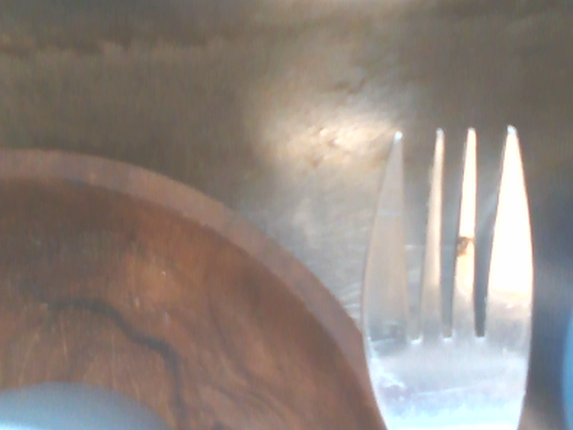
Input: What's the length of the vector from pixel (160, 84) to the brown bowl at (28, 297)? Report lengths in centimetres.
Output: 6.5
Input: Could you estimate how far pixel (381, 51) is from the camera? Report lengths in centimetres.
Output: 22.3
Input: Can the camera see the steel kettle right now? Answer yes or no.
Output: no
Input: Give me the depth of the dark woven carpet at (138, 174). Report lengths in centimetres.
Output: dark woven carpet not found
